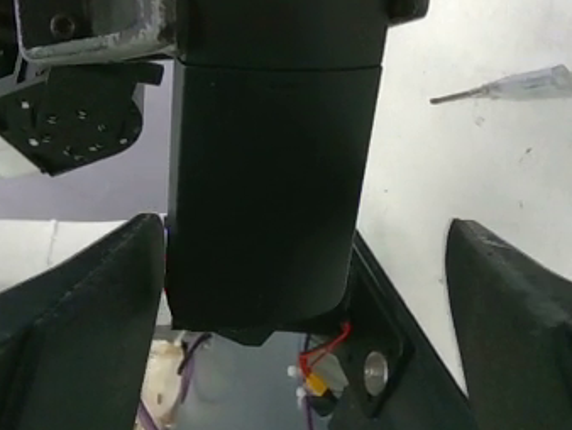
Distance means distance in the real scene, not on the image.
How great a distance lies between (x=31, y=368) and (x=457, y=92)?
408 millimetres

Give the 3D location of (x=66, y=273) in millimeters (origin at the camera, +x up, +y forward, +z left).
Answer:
(-9, 110, 35)

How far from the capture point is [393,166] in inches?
20.16

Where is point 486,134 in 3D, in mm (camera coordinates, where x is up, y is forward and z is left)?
(51, 413, -127)

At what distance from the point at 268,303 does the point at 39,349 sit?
0.063 meters

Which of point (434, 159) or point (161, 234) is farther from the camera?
point (434, 159)

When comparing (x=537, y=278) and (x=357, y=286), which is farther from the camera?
(x=357, y=286)

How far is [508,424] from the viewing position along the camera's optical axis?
10.5 centimetres

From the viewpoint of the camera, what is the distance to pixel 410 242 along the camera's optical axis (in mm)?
477

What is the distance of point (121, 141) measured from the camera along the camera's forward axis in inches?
12.11

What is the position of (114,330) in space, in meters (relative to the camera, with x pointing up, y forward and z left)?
(-0.019, 0.114, 0.028)

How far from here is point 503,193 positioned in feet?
1.281

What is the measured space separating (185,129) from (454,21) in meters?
0.390

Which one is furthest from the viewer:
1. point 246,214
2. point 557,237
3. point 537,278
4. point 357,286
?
point 357,286

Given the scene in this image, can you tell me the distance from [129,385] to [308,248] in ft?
0.140

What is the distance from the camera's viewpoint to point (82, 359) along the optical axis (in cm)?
9.9

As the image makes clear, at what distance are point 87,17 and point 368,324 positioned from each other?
0.377 meters

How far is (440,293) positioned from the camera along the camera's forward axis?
435 millimetres

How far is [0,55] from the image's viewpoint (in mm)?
305

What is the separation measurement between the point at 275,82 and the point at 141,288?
0.047 meters

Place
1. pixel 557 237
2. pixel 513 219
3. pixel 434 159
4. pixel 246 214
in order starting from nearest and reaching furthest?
pixel 246 214, pixel 557 237, pixel 513 219, pixel 434 159

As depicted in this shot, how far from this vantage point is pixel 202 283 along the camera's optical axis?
0.447 feet

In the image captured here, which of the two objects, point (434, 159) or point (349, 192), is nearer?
point (349, 192)
